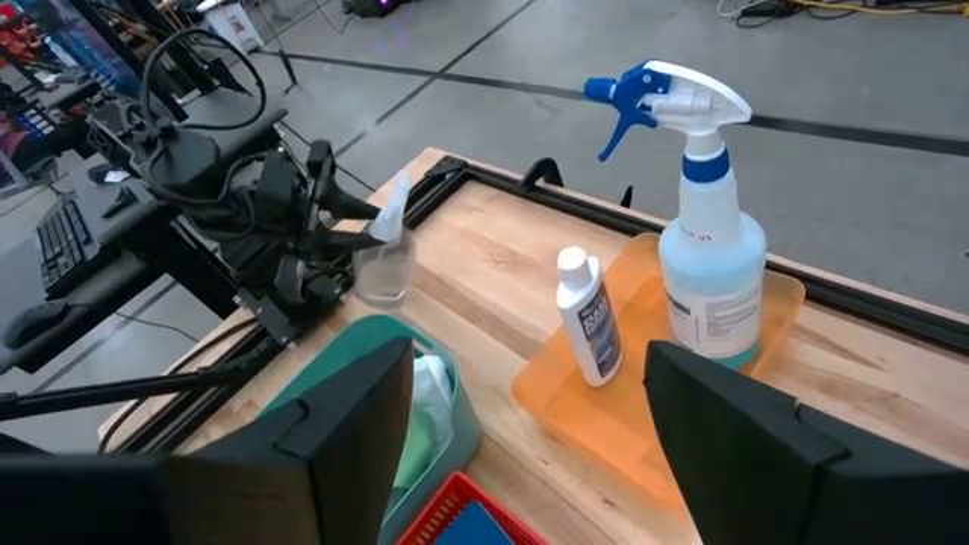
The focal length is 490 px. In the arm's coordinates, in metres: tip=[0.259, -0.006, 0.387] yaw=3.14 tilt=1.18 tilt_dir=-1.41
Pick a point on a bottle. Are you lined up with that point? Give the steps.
Bottle: at (583, 303)
Where the gripper would land, going straight down: below the image
Gap right in the image ≈ -0.015 m
Gap up in the image ≈ 0.234 m
Image right, in the arm's axes = (cos(yaw), sin(yaw)) = (cos(3.14), sin(3.14)) = (-1.000, 0.002)
Image up, in the arm's axes = (-sin(yaw), cos(yaw)) = (-0.002, -1.000)
Move = gap right × image right + gap up × image up = -0.015 × (-1.000, 0.002) + 0.234 × (-0.002, -1.000) = (0.015, -0.234) m
Target = tip + move = (0.259, -0.006) + (0.015, -0.234) = (0.274, -0.240) m
Length of the move = √(0.015² + (-0.234)²) = 0.234 m
Lined up (within 0.02 m)? 0.234 ≥ 0.02, so no
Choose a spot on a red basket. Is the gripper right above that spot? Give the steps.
Red basket: at (459, 491)
Where the gripper would land, going straight down: below the image
Gap right in the image ≈ -0.174 m
Gap up in the image ≈ 0.122 m
Image right, in the arm's axes = (cos(yaw), sin(yaw)) = (cos(3.14), sin(3.14)) = (-1.000, 0.002)
Image up, in the arm's axes = (-sin(yaw), cos(yaw)) = (-0.002, -1.000)
Move = gap right × image right + gap up × image up = -0.174 × (-1.000, 0.002) + 0.122 × (-0.002, -1.000) = (0.174, -0.122) m
Target = tip + move = (0.259, -0.006) + (0.174, -0.122) = (0.433, -0.128) m
Length of the move = √(0.174² + (-0.122)²) = 0.213 m
Lined up (within 0.02 m)? 0.213 ≥ 0.02, so no
